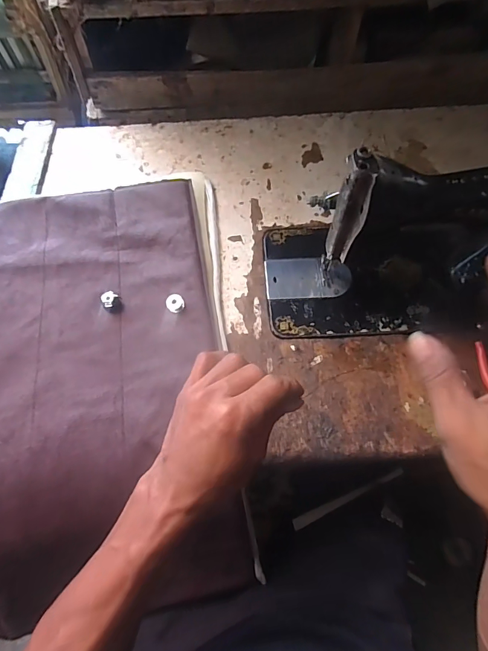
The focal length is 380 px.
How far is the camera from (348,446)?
17.01 inches

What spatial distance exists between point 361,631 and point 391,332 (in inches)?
13.76

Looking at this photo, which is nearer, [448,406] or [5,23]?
[448,406]

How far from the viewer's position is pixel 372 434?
1.437ft

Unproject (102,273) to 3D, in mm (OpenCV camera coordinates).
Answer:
(-194, -72, 528)

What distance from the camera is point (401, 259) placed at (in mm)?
542

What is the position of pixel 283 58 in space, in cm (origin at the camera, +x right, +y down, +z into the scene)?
(7.2, -48.8, 70.2)

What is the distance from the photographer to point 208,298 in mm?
502

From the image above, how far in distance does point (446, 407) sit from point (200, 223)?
42.0cm

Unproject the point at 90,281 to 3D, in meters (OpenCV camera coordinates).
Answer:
(-0.208, -0.060, 0.522)

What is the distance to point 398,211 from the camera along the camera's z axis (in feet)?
1.310

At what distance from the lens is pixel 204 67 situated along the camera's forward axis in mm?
727

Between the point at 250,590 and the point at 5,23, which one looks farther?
the point at 5,23

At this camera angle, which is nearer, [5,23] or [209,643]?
[209,643]

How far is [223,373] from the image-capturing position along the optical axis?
0.316m

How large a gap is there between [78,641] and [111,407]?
0.213 m

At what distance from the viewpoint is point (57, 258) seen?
20.98 inches

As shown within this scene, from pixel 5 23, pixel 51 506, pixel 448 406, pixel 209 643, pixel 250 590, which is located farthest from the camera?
pixel 5 23

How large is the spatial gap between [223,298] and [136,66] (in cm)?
55.7

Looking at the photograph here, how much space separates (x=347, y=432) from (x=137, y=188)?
0.454 m

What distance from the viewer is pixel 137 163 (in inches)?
24.90

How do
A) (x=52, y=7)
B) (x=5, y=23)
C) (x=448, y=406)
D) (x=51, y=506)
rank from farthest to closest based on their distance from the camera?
(x=5, y=23) > (x=52, y=7) > (x=51, y=506) > (x=448, y=406)

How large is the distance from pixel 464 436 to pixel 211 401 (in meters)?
0.166
